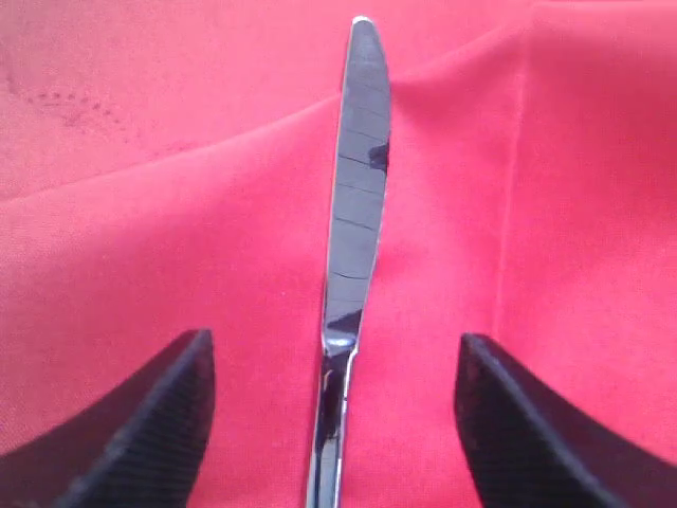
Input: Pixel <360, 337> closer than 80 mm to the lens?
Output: No.
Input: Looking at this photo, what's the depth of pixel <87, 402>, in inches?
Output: 5.8 in.
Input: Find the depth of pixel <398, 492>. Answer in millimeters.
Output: 160 mm.
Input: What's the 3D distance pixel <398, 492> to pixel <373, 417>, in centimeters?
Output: 2.3 cm.
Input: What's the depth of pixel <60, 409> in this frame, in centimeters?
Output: 14.7 cm.
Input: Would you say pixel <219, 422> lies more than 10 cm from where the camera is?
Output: Yes.
